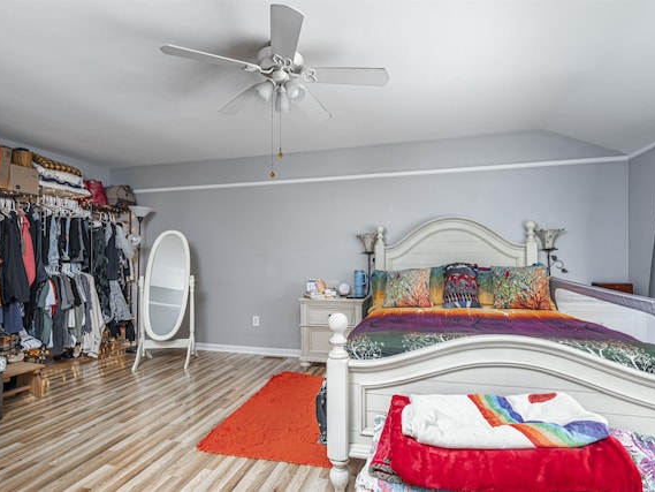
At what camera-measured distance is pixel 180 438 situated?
2.28 metres

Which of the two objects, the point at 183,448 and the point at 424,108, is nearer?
the point at 183,448

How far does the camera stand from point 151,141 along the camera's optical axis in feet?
12.8

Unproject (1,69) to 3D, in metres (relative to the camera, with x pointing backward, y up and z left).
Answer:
(-2.41, 1.21, 2.24)

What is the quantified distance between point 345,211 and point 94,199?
3.17m

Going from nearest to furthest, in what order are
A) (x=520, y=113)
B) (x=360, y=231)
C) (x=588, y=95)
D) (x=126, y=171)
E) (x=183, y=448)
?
(x=183, y=448)
(x=588, y=95)
(x=520, y=113)
(x=360, y=231)
(x=126, y=171)

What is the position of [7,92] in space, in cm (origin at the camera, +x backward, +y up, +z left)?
(-273, 119, 249)

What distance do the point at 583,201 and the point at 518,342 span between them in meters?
2.65

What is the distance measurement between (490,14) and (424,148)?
81.9 inches

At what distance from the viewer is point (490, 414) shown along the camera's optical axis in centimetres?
132

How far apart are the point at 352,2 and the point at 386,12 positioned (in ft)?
0.64

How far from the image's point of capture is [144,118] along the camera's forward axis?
10.7 feet

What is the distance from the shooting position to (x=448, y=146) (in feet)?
12.7

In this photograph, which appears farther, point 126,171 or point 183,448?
point 126,171

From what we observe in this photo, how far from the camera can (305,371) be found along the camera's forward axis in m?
3.66

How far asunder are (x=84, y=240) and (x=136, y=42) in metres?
2.90

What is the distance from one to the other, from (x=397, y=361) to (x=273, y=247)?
2918 millimetres

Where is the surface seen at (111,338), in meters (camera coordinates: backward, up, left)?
(-4.47, -1.18, 2.76)

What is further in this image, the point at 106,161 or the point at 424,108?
the point at 106,161

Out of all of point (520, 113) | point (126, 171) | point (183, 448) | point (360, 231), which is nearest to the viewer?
point (183, 448)

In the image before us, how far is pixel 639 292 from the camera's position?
3223 millimetres

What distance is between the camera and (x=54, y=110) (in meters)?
3.05

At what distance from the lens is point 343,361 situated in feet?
5.67
